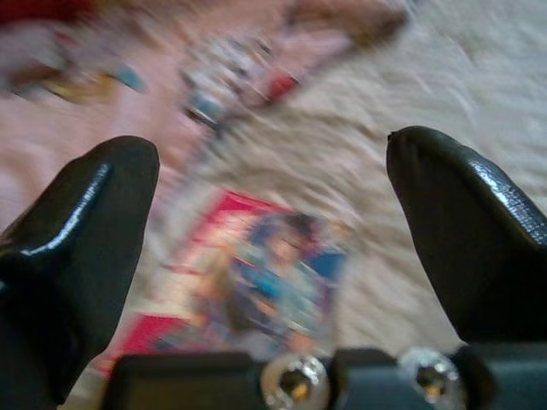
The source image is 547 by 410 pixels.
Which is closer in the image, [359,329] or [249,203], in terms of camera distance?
[359,329]

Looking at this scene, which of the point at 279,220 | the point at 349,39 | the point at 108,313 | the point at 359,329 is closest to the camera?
the point at 108,313

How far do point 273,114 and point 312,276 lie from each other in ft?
0.805

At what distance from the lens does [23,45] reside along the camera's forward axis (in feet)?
1.561

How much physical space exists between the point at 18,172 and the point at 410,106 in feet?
1.547

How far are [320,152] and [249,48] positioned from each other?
0.652 feet

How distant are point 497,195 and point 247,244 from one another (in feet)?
0.874

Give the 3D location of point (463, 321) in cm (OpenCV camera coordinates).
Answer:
(4.0, 2.5, 7.0)

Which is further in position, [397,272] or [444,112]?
[444,112]

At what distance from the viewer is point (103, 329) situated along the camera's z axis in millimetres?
68

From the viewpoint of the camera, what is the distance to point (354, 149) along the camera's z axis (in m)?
0.416

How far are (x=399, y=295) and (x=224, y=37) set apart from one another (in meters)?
0.439

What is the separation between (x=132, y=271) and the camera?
8.3 centimetres

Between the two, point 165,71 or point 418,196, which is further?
point 165,71

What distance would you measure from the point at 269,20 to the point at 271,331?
46.9cm

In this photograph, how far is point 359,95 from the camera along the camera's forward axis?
0.488 meters

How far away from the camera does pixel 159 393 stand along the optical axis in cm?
4.0

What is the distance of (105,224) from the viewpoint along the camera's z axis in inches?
2.59

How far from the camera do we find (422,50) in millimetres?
571

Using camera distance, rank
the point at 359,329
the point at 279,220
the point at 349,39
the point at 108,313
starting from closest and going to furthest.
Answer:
the point at 108,313 < the point at 359,329 < the point at 279,220 < the point at 349,39

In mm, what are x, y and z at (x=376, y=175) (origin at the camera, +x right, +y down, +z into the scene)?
(120, -29, 389)

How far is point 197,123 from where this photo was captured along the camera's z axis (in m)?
0.390

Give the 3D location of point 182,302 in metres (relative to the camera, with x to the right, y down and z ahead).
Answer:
(-0.073, 0.084, 0.281)
